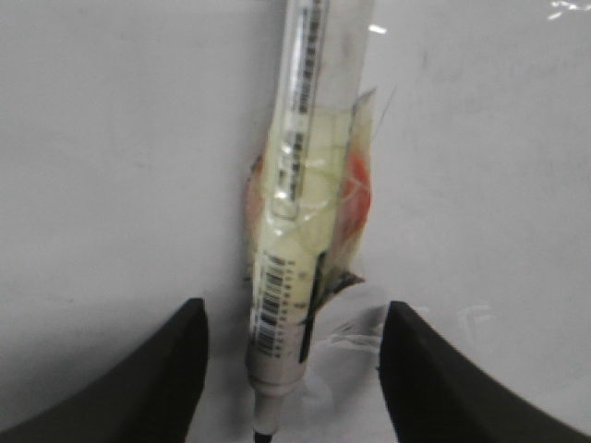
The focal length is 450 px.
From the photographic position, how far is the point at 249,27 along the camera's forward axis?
10.1 cm

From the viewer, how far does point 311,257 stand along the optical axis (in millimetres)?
93

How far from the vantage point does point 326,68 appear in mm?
83

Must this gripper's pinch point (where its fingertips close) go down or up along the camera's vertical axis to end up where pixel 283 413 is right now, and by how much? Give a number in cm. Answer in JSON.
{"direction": "down", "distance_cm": 3.1}

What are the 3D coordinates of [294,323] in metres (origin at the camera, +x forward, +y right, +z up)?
(0.099, 0.000, -0.026)

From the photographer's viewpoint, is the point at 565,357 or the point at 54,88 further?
the point at 565,357

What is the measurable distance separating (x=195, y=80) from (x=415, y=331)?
0.073m

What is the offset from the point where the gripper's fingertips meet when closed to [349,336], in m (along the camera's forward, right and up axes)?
(0.018, 0.016, -0.006)

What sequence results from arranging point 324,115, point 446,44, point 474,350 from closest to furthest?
point 324,115
point 446,44
point 474,350

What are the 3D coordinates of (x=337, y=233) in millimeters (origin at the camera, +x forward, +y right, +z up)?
(98, 9, -6)

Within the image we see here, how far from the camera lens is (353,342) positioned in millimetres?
135

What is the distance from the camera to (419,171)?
12.0cm

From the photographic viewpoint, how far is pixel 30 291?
114mm

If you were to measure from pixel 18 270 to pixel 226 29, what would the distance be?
0.076 metres

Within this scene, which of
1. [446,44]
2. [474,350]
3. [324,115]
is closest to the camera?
[324,115]

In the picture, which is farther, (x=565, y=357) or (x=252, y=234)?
(x=565, y=357)

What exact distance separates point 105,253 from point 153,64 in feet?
0.156

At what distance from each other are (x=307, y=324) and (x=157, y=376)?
3.5 centimetres

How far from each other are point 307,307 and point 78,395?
0.046 meters

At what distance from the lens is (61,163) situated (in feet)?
0.343

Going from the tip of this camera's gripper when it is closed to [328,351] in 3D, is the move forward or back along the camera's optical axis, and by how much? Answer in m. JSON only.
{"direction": "forward", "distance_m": 0.019}

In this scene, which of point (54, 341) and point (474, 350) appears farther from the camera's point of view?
point (474, 350)

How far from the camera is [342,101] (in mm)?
85

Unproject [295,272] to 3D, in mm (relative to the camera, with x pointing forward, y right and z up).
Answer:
(94, 0, -14)

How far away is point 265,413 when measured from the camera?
0.112 m

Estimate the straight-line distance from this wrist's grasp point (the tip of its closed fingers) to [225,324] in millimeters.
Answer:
21

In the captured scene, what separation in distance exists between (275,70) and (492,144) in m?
0.060
